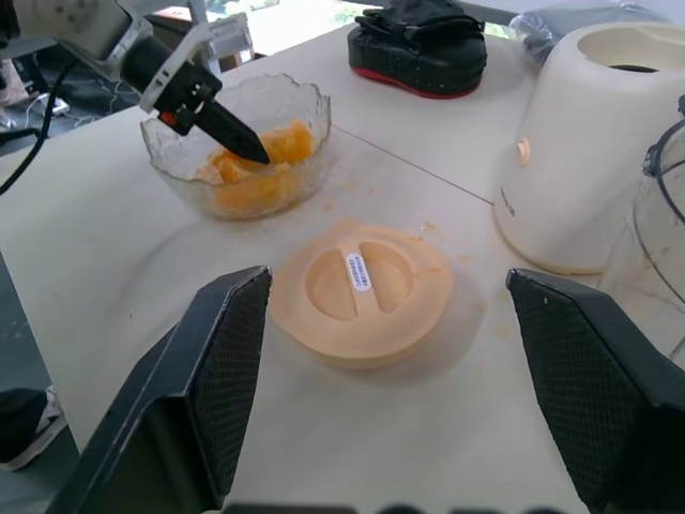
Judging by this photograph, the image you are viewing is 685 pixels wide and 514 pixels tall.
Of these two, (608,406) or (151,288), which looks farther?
(151,288)

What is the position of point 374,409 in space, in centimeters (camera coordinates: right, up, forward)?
(2.3, -9.6, 26.6)

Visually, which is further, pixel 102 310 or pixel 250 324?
pixel 102 310

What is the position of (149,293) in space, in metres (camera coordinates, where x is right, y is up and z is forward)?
(-0.159, -0.031, 0.354)

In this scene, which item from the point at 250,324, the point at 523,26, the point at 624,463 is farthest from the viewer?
the point at 523,26

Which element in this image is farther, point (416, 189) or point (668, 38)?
point (416, 189)

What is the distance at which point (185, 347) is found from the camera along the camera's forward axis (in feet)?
0.213

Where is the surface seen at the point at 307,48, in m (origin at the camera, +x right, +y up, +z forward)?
(-0.054, 0.372, 0.751)

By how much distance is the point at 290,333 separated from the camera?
28.9cm

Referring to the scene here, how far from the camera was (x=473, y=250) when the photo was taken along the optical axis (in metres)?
0.363

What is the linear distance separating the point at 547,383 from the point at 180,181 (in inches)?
13.89

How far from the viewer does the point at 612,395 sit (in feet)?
0.207

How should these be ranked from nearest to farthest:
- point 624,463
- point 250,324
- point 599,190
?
point 624,463, point 250,324, point 599,190

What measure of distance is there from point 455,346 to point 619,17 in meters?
0.551

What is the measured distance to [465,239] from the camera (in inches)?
14.69

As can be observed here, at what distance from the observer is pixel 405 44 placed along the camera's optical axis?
565 mm

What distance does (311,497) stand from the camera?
9.19 inches

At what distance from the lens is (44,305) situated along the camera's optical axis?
14.00 inches

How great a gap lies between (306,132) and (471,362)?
0.990 ft

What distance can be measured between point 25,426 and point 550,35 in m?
1.272

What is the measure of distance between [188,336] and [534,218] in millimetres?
315

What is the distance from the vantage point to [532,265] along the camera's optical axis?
347 millimetres

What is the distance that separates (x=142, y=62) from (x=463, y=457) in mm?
357
